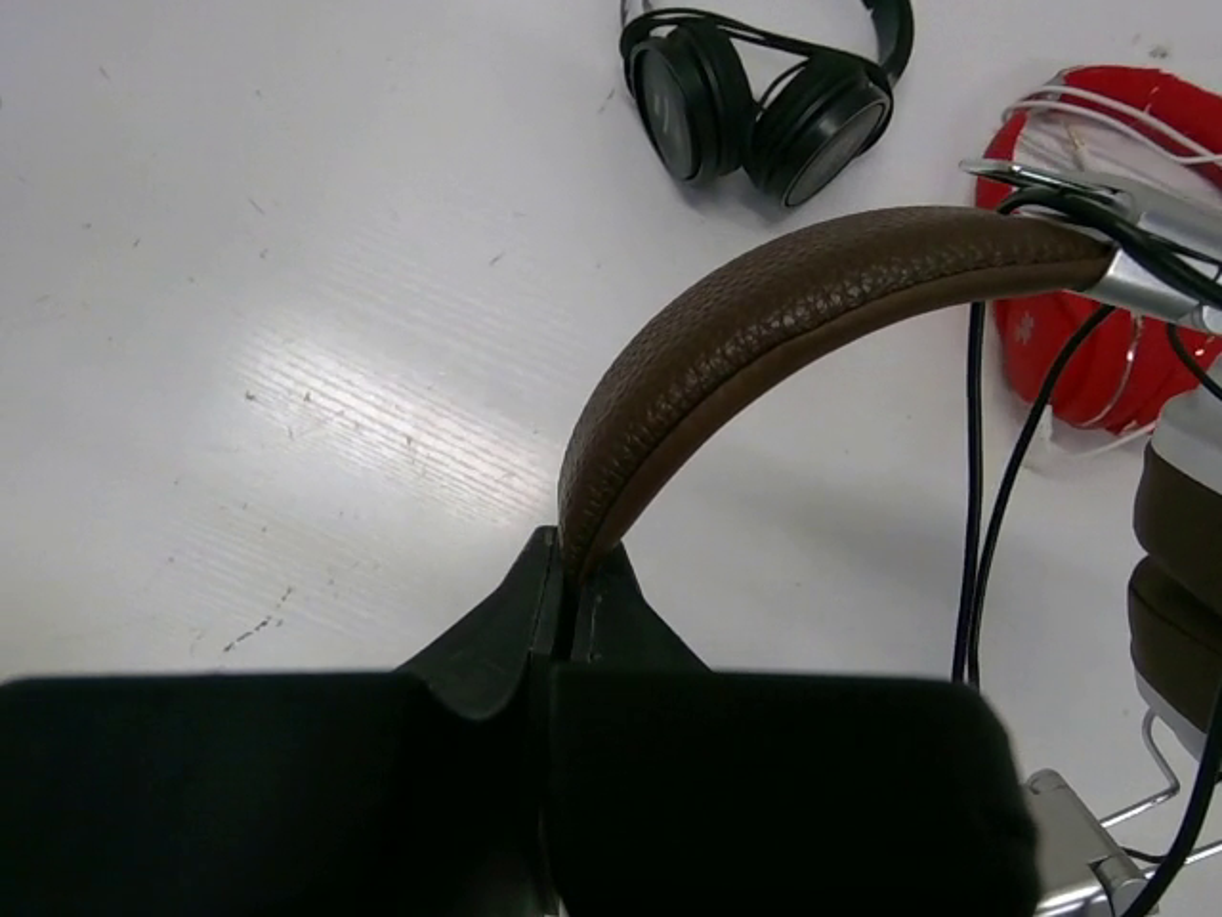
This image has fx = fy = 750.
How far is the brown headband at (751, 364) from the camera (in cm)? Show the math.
True size ≈ 7.4 cm
Opposite edges: (562, 474), (1011, 216)
Apparent size = √((1011 - 562)² + (474 - 216)²) = 518 px
Depth = focal length × true size / apparent size = 750 × 7.4 / 518 = 10.7 cm
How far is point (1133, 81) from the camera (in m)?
0.388
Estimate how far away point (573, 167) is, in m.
0.375
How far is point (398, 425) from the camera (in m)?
0.352
